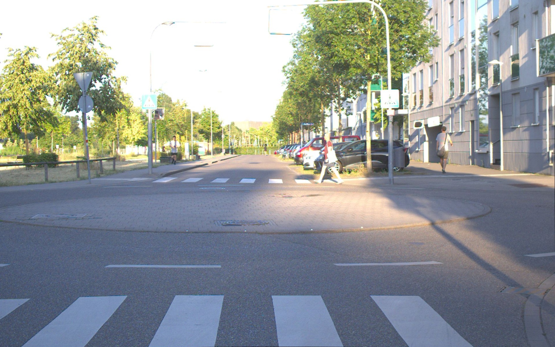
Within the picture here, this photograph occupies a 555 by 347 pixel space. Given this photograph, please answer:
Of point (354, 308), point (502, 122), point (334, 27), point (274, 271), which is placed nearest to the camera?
point (354, 308)

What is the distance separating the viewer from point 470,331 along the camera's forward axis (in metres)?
8.59

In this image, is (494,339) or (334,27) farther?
(334,27)

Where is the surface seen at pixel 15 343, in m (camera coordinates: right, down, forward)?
(-2.11, 1.40, 8.04)

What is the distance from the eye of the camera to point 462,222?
1880cm

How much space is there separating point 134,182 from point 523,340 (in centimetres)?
2603

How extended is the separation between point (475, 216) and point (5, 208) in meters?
10.7

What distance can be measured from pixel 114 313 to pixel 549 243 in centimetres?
861

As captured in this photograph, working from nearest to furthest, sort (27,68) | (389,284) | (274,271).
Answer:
1. (389,284)
2. (274,271)
3. (27,68)

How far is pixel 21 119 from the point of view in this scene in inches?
2072

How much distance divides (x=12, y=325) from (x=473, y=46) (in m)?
43.4

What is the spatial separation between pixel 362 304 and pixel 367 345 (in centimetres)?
187

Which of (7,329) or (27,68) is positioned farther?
(27,68)

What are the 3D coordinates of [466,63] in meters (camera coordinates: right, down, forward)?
(9.96, -5.53, 51.68)

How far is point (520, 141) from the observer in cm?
4053

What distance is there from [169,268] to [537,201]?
13736mm

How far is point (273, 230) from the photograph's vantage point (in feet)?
56.4

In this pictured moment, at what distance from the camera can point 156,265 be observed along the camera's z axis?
43.0 feet

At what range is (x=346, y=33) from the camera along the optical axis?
37.5 m

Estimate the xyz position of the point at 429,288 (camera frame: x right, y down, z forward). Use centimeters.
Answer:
(173, 133, 1113)

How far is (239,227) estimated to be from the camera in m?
17.6

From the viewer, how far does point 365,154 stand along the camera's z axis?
4335 cm

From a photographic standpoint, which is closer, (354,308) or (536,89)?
(354,308)
